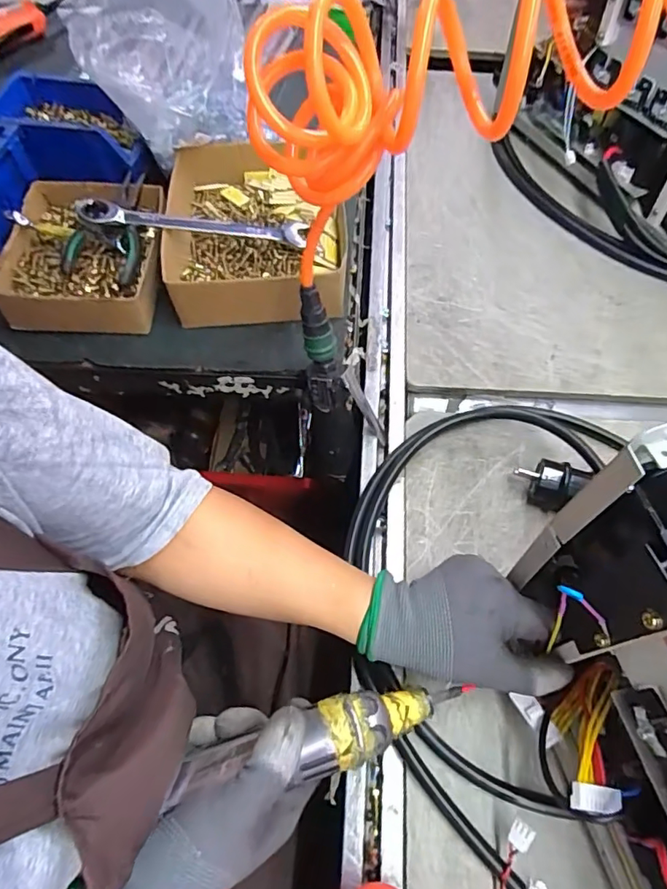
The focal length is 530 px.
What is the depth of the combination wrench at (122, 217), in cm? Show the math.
Edge pixels: (75, 211), (305, 239)
Actual size across the view: about 22.8 cm
Size in the image = sqrt((305 - 75)^2 + (239 - 211)^2) = 232 px
Depth = focal length * actual size / size in the image = 530 * 22.8 / 232 = 52.1 cm
